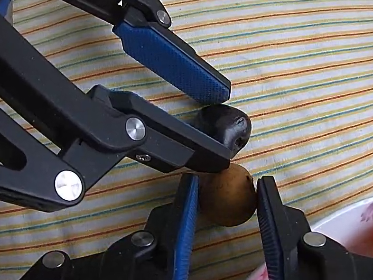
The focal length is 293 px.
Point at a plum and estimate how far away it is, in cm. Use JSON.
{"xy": [230, 127], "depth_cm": 11.9}
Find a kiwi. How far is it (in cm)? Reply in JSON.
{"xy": [228, 202], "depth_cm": 10.9}
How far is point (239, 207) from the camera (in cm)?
11.0
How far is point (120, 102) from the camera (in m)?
0.08
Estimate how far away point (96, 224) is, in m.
0.11
